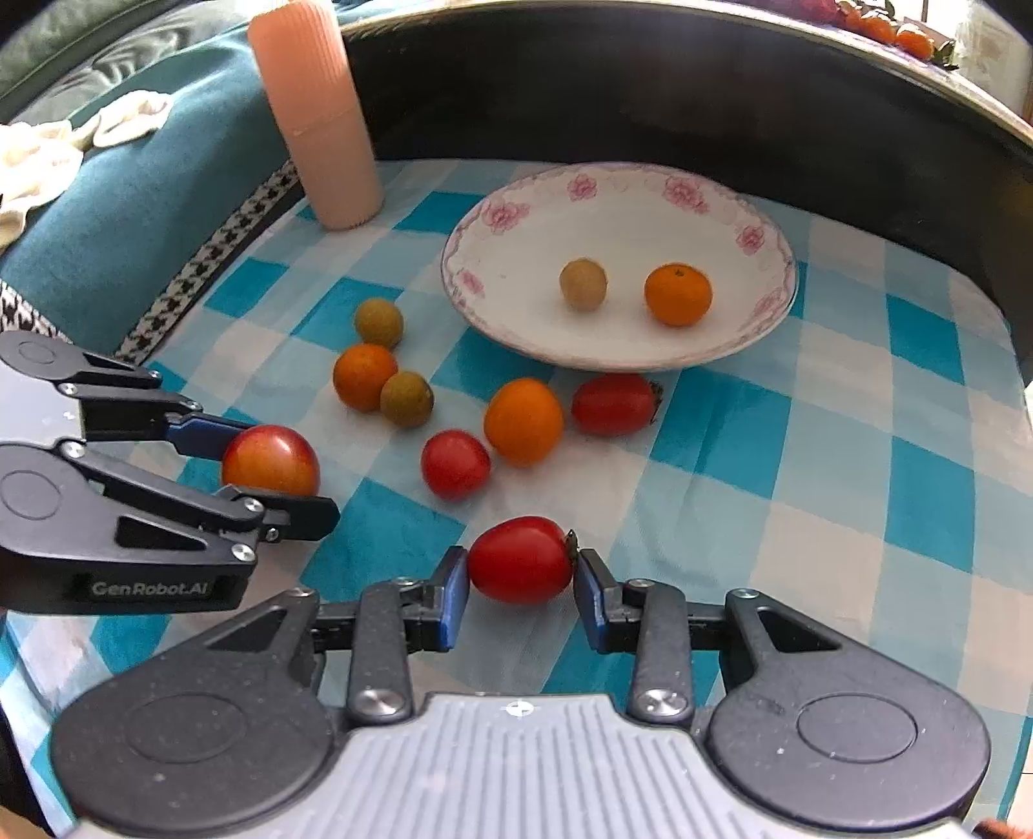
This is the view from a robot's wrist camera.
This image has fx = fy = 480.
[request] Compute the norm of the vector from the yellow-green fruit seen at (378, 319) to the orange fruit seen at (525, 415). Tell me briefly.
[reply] That's roughly 10.8 cm.
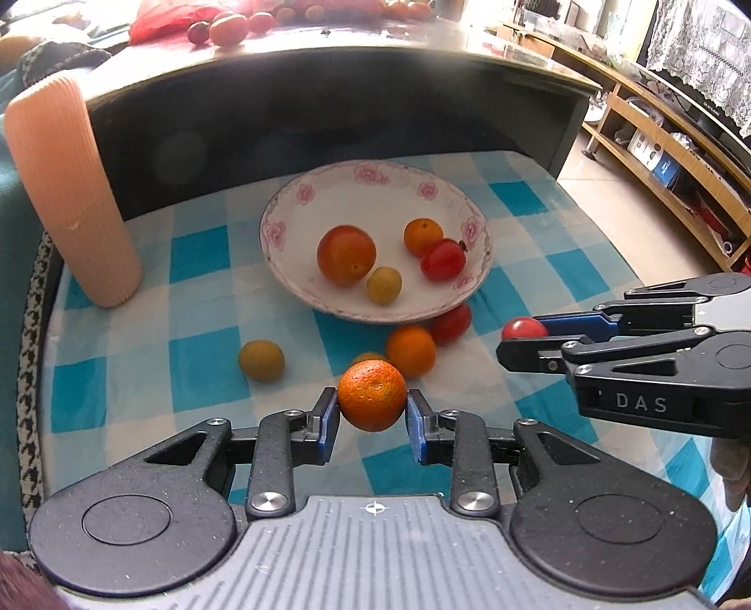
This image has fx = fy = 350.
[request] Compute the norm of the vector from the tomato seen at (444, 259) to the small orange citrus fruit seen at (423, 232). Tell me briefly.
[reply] That's roughly 3.1 cm.
